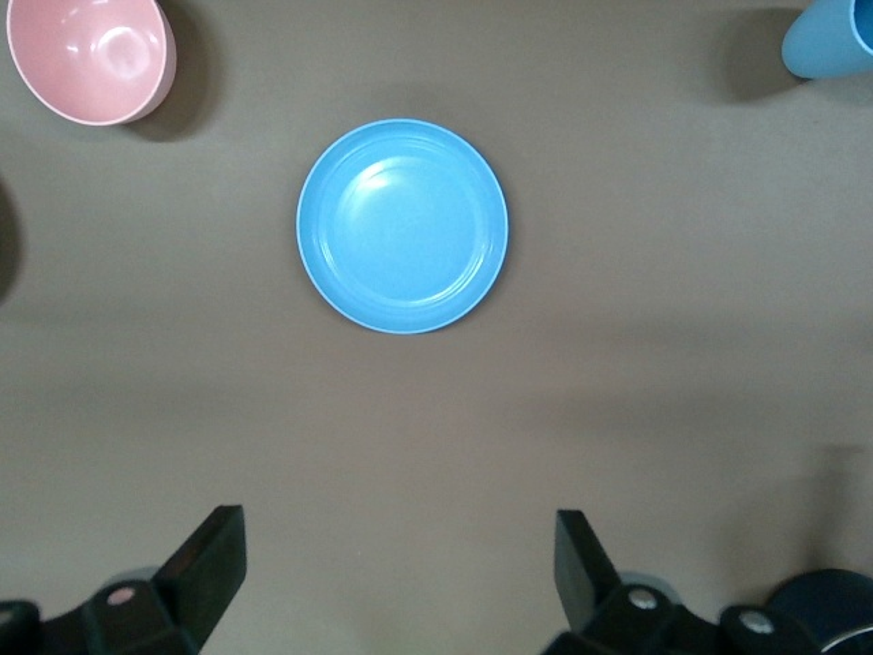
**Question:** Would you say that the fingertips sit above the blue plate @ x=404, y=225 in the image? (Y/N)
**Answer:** N.

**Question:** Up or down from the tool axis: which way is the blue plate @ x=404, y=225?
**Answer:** For pointing at the blue plate @ x=404, y=225, the required vertical shift in the tool frame is up.

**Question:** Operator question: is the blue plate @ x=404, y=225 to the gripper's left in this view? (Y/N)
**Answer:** Y

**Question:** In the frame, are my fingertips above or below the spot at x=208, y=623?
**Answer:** In the frame, the fingertips are above the spot at x=208, y=623.

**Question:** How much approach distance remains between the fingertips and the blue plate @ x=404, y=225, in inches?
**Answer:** The along-axis distance from the fingertips to the blue plate @ x=404, y=225 works out to 14.4 inches.

